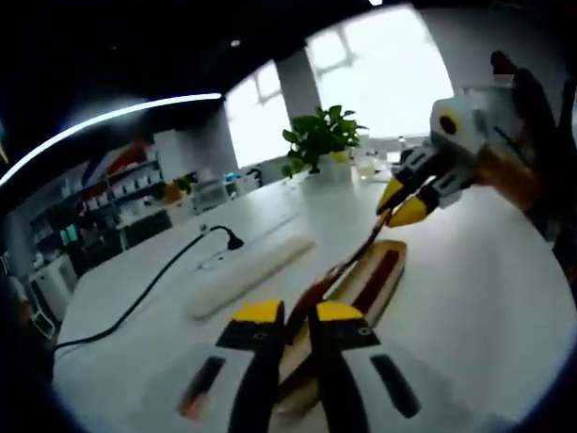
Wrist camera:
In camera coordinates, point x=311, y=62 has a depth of 219 centimeters.
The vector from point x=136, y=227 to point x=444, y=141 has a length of 339 centimeters.
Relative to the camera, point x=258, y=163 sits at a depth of 370 centimeters.
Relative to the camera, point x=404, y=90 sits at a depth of 163 centimeters.
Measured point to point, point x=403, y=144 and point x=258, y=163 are 302 centimeters apart.
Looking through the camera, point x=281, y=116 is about 293 centimeters away.
